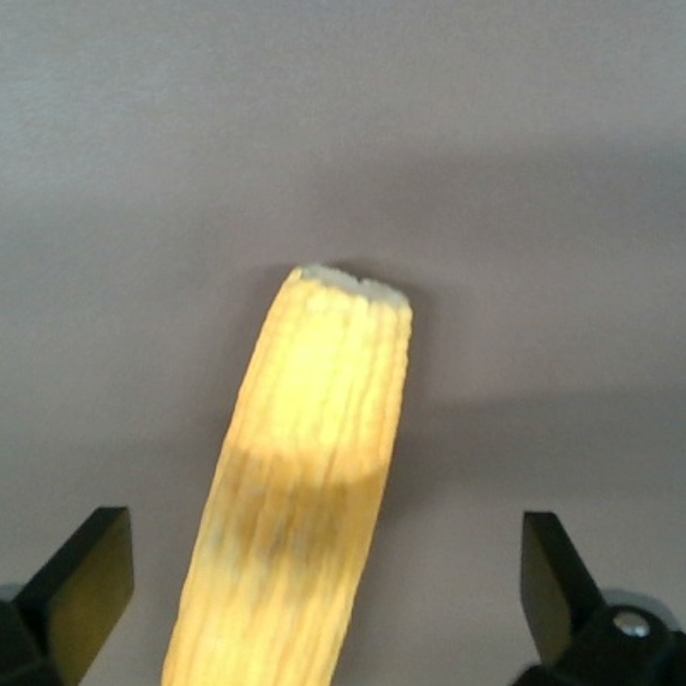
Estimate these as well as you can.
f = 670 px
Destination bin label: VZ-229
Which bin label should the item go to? Bin VZ-229
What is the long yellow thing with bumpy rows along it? An ear of corn
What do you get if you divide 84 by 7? Dividing 84 by 7 gives 12.
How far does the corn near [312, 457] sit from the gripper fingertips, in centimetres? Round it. About 2 centimeters.
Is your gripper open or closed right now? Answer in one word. Open
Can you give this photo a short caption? A yellow ear of corn lies on a plain grey surface between two dark gripper fingers.
